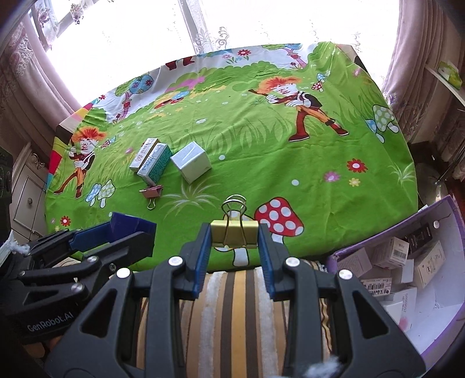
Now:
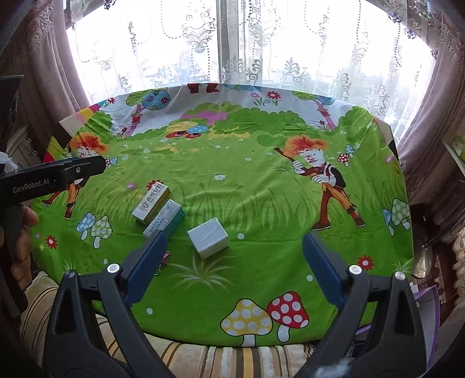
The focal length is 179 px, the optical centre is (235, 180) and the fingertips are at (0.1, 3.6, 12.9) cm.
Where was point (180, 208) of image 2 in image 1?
[166, 146]
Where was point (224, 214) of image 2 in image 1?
[206, 145]
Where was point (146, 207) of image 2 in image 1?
[140, 158]
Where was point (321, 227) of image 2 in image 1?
[299, 138]
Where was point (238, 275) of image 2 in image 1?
[223, 190]
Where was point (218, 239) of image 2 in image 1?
[197, 155]
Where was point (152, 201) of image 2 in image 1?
[145, 151]
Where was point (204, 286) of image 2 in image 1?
[193, 207]
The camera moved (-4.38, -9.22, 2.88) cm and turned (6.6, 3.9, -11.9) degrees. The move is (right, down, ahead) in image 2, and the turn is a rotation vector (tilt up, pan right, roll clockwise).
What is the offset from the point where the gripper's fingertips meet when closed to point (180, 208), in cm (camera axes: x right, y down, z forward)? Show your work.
In image 1: (166, 146)
Lens distortion: too large to triangulate
Depth by eye ≈ 25.8 cm
Right of the camera ≈ -8.3 cm
Down from the camera ≈ 4.2 cm
From the fingertips = (right, down, depth) - fingertips = (-8.3, 4.2, 25.8) - (0.1, 3.6, 12.9) = (-8.4, 0.6, 12.9) cm
Is that point where the fingertips would close? no
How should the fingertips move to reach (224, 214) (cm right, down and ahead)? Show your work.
In image 1: (206, 145)
Lens distortion: small
Without the rotation = (206, 145) rotated by (-6.6, -3.9, 11.9) degrees = (200, 159)
Disparity in y = 159 - 214 = -55 px
Pixels from centre = 159 - 180 = -21 px
Depth = (focal length × move down - pixels from centre × move ahead) / disparity = (179 × (-9.22) - (-21) × 2.88) / (-55) = (-1650.38 - (-60.48)) / (-55) = -1589.9 / (-55) = 28.9 cm
Right of the camera = (x - centre x) × depth / focal length = (224 - 235) × 28.9 / 179 = -1.8 cm
Down from the camera = (y - centre y) × depth / focal length = (214 - 180) × 28.9 / 179 = 5.5 cm
From the fingertips = (right, down, depth) - fingertips = (-1.8, 5.5, 28.9) - (0.1, 3.6, 12.9) = (-1.9, 1.9, 16.0) cm
Is that point where the fingertips would close? no
